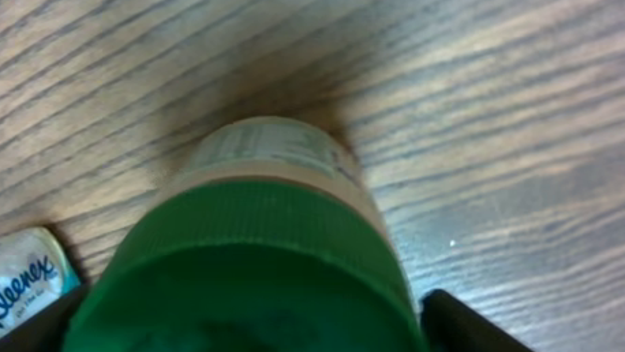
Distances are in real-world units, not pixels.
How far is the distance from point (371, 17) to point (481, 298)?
10.9 cm

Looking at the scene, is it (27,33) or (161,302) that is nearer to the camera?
(161,302)

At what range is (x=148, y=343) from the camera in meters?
0.069

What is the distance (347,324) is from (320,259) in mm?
12

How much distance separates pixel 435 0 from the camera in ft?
0.442

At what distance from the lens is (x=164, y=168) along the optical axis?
5.87 inches

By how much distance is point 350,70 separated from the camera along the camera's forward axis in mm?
141

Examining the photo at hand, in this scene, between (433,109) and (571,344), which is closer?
(433,109)

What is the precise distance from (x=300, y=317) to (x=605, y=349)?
0.534 feet

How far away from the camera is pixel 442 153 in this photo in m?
0.151

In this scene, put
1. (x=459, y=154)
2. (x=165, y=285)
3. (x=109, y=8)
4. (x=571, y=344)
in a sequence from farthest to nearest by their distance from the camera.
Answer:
1. (x=571, y=344)
2. (x=459, y=154)
3. (x=109, y=8)
4. (x=165, y=285)

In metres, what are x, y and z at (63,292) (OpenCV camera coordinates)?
(-0.086, 0.040, 0.147)

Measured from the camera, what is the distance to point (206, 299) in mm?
68

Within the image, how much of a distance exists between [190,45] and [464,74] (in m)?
0.087

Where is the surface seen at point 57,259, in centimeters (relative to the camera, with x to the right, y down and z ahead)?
(-8.9, 2.9, 14.9)

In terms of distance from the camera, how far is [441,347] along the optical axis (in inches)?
3.53

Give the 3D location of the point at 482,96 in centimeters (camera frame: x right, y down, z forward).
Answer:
(5.4, -2.6, 14.5)

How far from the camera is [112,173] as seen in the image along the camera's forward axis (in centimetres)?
14.9

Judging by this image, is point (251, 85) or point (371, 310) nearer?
point (371, 310)

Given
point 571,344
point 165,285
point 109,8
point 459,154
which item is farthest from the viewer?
point 571,344

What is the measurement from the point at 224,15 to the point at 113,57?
39 mm

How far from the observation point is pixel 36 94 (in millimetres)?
139

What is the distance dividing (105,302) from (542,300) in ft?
0.520
